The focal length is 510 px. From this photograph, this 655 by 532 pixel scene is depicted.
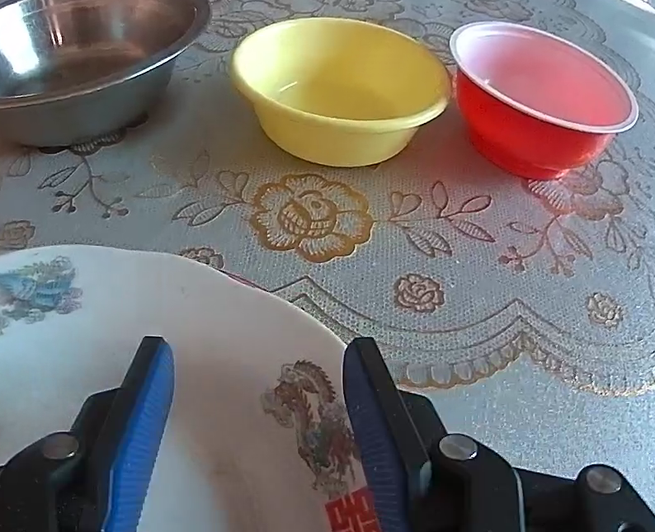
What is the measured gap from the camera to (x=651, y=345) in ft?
0.676

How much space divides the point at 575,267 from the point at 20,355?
243mm

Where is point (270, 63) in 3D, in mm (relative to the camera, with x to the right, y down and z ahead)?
(-31, -115, 273)

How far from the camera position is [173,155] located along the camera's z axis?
25.3 centimetres

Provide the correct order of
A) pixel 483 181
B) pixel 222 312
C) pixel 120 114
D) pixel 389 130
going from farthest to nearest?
pixel 483 181 > pixel 120 114 > pixel 389 130 > pixel 222 312

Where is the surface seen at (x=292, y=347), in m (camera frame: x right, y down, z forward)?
(-0.010, 0.024, 0.148)

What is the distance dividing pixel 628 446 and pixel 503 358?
0.228 feet

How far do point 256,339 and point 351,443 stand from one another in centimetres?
4.3

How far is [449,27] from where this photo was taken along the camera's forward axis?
0.395m

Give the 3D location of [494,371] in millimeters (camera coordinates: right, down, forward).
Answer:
(67, 43, 193)

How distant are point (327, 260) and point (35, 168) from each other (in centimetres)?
16.5

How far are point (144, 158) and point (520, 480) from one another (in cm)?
23.4

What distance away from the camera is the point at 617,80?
259 mm

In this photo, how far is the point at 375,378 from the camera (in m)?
0.101

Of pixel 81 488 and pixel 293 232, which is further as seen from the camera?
pixel 293 232

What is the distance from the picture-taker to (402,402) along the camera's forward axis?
9.3 centimetres

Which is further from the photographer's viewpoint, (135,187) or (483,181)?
(483,181)

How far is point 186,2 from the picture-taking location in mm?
268

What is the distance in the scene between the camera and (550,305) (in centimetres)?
21.6

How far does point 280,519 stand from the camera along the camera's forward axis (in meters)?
0.133

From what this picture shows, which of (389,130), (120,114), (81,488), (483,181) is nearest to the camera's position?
(81,488)

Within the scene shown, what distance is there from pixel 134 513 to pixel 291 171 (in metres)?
0.202

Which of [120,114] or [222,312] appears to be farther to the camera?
[120,114]
